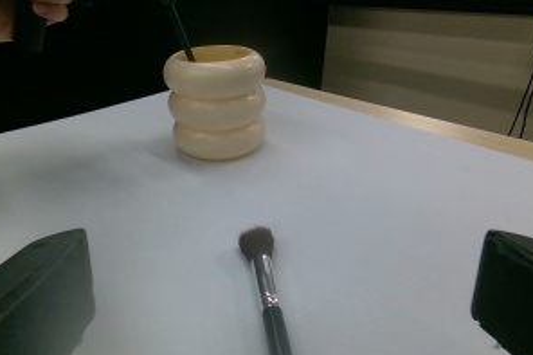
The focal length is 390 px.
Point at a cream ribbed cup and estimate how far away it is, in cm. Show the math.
Position in the image: (216, 103)
Edges: (167, 105), (264, 100)
Size in pixels = √((264 - 167)² + (105 - 100)²) = 97 px
True size ≈ 9.9 cm
Depth = focal length × true size / size in pixels = 390 × 9.9 / 97 = 39.8 cm
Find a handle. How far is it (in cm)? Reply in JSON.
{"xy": [31, 22], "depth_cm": 33.5}
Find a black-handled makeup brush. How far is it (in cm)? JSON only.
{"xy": [256, 238], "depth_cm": 27.3}
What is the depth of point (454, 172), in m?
0.366
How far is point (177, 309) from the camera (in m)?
0.242
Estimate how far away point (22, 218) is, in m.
0.337
